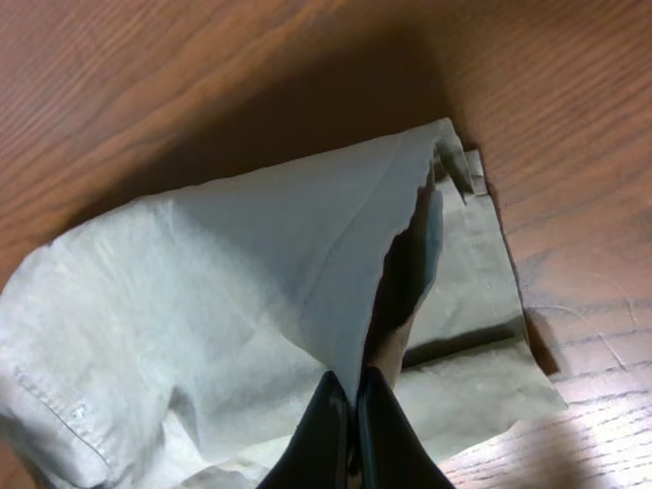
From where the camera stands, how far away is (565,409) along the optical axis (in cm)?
25.1

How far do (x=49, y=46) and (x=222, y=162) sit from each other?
18.4cm

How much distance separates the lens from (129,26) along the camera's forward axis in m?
0.325

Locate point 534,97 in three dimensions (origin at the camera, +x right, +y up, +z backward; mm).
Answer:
(110, 78, -225)

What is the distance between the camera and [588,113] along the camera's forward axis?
216 millimetres

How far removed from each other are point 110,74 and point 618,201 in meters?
0.355

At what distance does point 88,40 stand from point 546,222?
1.153ft

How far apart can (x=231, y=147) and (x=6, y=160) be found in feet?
0.812

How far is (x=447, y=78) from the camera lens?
0.241m

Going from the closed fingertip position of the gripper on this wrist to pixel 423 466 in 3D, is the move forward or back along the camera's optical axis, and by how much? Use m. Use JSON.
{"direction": "back", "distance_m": 0.038}

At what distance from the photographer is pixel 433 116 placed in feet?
0.816

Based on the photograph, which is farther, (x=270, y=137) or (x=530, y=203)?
(x=270, y=137)

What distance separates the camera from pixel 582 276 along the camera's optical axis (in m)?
0.233

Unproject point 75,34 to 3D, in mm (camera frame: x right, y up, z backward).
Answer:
(-193, 162, -348)

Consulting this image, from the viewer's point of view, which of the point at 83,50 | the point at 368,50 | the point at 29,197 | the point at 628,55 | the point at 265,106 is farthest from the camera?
the point at 29,197

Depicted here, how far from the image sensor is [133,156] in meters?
0.350

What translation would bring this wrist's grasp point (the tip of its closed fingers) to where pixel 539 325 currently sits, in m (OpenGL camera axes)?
(0.119, -0.012, -0.153)

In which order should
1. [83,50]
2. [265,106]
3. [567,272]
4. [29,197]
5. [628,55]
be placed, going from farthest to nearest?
[29,197] > [83,50] > [265,106] > [567,272] > [628,55]

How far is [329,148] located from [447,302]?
0.121 metres

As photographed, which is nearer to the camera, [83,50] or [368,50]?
[368,50]

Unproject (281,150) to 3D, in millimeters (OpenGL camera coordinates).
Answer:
(-29, 63, -294)

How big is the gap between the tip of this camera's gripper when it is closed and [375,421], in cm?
2.7

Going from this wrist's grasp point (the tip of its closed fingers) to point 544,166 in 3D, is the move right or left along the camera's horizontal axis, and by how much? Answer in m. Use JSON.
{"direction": "right", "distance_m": 0.112}

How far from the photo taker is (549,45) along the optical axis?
217 mm

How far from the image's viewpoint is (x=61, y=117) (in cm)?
37.2

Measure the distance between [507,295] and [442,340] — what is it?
0.162 feet

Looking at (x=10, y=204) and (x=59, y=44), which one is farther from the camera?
(x=10, y=204)
